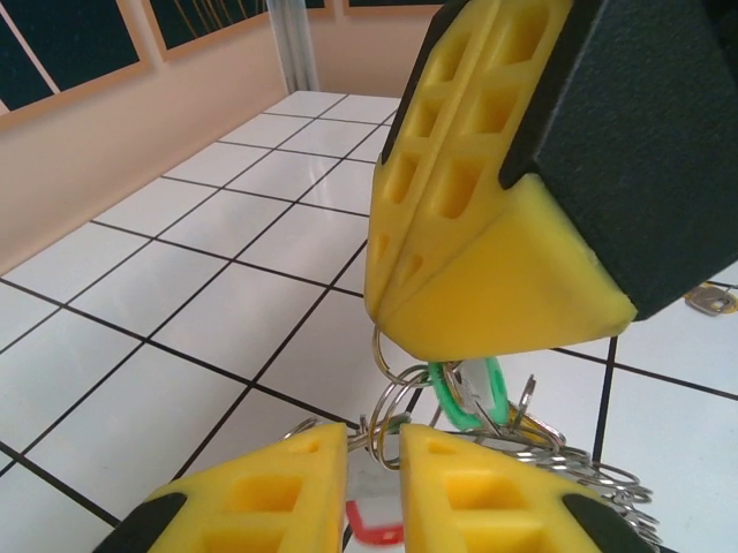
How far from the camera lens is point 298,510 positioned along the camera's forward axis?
6.1 cm

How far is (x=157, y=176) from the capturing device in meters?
0.567

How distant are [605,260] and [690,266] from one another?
17mm

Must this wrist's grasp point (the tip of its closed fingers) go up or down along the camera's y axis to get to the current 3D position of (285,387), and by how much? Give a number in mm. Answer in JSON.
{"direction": "down", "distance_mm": 35}

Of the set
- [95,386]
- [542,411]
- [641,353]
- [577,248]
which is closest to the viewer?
[577,248]

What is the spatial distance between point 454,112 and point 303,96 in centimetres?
69.2

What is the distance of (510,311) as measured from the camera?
7.2cm

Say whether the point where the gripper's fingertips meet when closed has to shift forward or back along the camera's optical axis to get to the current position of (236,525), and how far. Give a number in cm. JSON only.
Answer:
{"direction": "back", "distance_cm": 3.5}

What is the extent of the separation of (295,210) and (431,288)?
39.4 centimetres

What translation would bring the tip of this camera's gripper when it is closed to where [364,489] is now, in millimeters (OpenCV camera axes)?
(-2, 72, 136)

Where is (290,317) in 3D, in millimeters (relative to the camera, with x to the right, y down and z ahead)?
(-57, 28, 337)

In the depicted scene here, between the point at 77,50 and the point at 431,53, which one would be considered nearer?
the point at 431,53

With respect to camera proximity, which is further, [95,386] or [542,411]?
[95,386]

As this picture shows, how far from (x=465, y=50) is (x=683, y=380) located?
266 mm

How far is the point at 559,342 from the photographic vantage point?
2.93 inches

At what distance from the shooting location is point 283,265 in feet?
1.267

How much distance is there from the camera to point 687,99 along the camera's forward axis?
60mm

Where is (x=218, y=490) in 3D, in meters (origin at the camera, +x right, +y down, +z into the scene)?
(-0.021, 0.031, 0.065)

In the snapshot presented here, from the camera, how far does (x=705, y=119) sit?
0.062 meters

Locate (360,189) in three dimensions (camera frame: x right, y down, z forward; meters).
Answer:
(-0.007, -0.092, 0.468)

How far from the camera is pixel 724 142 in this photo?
6.5cm

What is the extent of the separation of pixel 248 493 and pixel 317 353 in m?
0.237

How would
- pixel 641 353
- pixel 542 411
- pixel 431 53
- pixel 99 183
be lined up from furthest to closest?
pixel 99 183
pixel 641 353
pixel 542 411
pixel 431 53

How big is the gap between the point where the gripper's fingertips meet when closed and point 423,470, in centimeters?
2.4

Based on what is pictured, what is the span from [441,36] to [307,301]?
27.1cm

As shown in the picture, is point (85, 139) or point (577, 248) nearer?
point (577, 248)

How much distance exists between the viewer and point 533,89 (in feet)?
0.199
